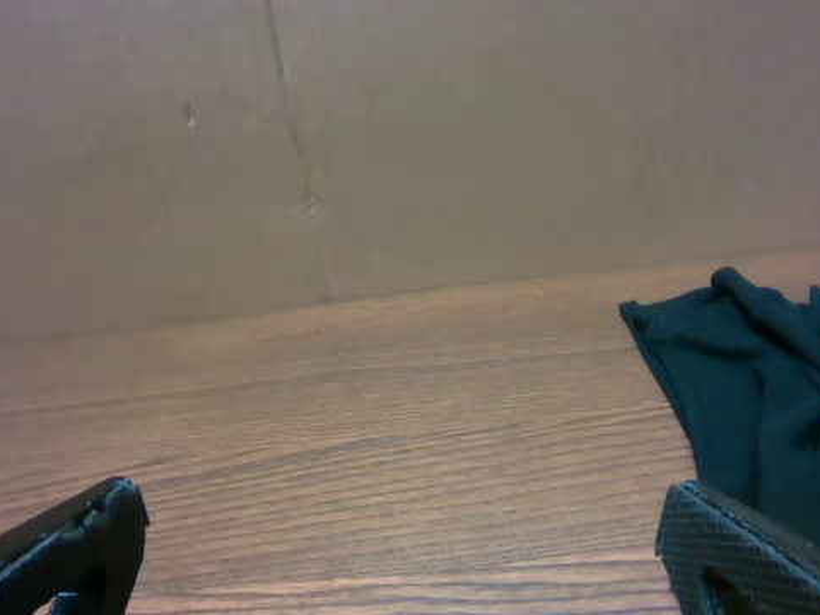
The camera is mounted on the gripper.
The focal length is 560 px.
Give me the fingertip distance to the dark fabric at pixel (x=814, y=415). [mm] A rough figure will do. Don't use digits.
Three hundred eighty-three millimetres.
